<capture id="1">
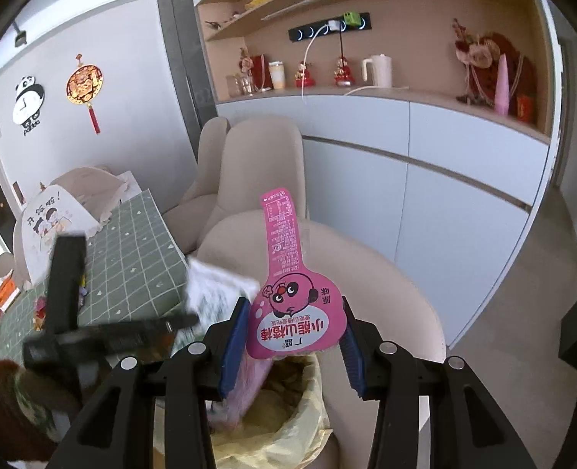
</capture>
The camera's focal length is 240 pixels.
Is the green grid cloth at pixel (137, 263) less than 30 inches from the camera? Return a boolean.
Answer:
True
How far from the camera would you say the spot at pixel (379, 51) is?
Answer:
Approx. 27.4 inches.
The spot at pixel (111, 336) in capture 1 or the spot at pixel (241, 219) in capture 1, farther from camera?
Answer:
The spot at pixel (241, 219) in capture 1.
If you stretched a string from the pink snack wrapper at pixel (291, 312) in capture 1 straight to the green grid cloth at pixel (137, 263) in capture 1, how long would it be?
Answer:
Approx. 18.1 inches.
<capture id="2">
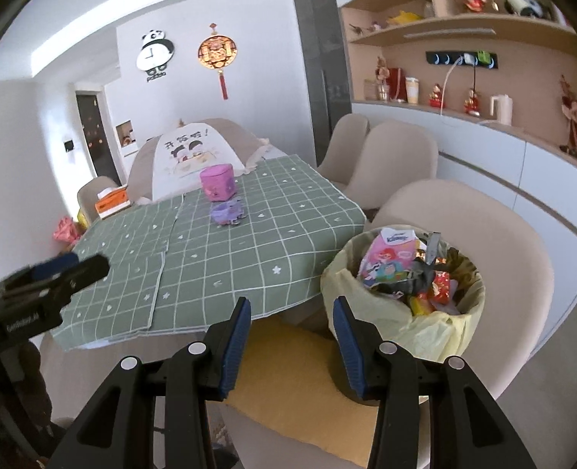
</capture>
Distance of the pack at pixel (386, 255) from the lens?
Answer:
Approx. 11.8 inches.
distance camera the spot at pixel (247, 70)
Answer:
Approx. 74.6 inches.
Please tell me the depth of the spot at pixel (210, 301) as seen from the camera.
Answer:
Approx. 13.5 inches.
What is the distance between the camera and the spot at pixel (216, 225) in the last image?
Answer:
Approx. 21.4 inches.
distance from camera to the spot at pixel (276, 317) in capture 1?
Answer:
Approx. 4.0 inches.
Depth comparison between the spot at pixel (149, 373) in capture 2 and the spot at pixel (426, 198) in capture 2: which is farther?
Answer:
The spot at pixel (426, 198) in capture 2.
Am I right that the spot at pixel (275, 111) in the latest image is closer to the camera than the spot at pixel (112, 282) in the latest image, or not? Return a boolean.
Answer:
False
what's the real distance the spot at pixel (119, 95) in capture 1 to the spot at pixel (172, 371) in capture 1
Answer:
Approx. 95.7 inches.
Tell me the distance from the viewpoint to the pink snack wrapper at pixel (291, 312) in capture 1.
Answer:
Approx. 4.0 inches.
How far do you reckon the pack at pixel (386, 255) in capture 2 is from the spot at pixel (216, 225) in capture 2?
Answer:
Approx. 15.4 inches.
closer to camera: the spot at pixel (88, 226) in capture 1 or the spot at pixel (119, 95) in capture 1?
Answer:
The spot at pixel (88, 226) in capture 1.
